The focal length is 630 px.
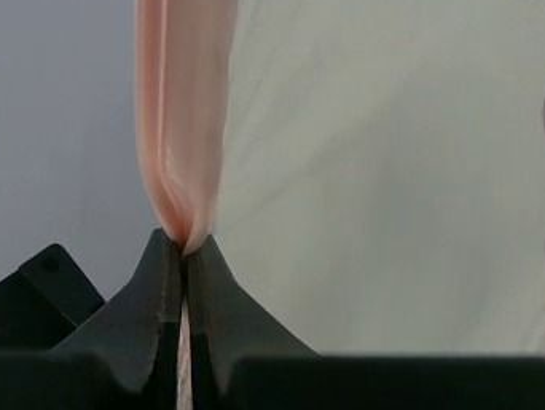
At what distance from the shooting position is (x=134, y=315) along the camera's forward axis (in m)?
0.093

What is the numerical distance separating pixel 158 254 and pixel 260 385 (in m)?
0.093

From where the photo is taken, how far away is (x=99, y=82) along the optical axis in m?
0.669

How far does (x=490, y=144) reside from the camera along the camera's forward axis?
0.380m

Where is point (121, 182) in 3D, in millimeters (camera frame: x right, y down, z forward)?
(-175, -26, 710)

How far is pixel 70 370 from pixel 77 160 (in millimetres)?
678

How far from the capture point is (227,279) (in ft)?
0.368

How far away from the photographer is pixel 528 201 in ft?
1.209

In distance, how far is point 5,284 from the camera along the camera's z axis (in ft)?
0.837

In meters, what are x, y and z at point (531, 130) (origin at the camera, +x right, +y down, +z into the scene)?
(0.143, -0.042, 0.366)

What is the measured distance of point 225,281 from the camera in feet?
0.364

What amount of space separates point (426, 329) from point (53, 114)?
44.4 centimetres

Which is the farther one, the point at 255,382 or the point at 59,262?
the point at 59,262

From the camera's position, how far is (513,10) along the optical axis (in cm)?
36.4

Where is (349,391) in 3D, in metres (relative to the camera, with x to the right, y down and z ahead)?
(0.004, 0.010, 0.035)

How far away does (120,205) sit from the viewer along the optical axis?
0.716 meters

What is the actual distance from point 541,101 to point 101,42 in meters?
0.464

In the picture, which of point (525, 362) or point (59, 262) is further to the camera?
point (59, 262)

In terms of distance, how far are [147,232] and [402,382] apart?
72.3 centimetres
